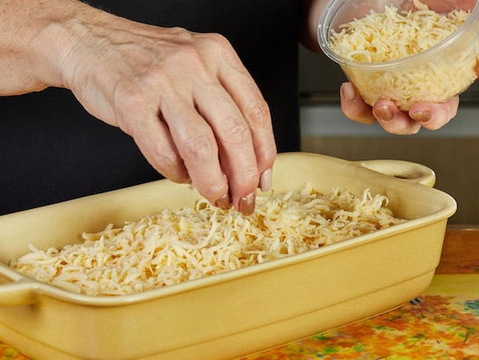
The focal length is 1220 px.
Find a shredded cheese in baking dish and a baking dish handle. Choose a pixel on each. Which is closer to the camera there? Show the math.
Shredded cheese in baking dish: pixel (205, 240), depth ≈ 64.5 cm
Baking dish handle: pixel (401, 170), depth ≈ 76.5 cm
Depths: 64.5 < 76.5
Closer: shredded cheese in baking dish
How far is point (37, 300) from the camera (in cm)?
57.6
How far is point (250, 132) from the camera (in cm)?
60.4
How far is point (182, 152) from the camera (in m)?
0.58
